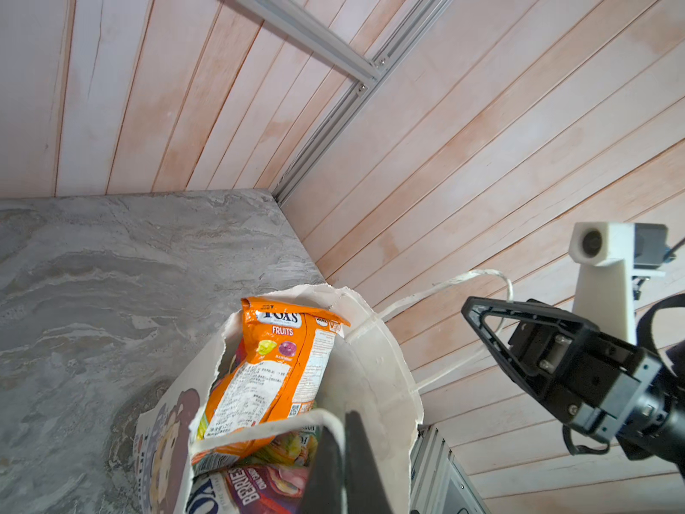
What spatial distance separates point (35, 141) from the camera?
0.351 metres

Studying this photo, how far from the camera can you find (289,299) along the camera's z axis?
0.289 meters

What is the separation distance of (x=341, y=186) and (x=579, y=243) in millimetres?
551

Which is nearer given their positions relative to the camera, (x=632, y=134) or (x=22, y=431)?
(x=22, y=431)

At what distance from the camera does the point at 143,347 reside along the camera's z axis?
400mm

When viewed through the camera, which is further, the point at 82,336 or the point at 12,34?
the point at 82,336

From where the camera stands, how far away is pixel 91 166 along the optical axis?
1.373ft

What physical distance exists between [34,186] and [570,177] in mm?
838

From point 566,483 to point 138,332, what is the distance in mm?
911

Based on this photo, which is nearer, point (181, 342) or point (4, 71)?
point (4, 71)

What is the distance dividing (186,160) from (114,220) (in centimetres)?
15.0

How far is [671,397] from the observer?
0.696ft

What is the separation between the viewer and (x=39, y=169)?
1.241 ft

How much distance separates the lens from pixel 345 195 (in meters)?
0.733

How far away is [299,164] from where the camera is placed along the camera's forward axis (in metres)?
0.748

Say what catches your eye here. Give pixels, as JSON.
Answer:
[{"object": "paper bag", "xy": [383, 378]}]

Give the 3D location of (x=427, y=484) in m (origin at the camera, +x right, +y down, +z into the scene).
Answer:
(0.189, 0.473, 0.629)

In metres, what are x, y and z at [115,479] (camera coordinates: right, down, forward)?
(-0.253, 0.232, 0.315)
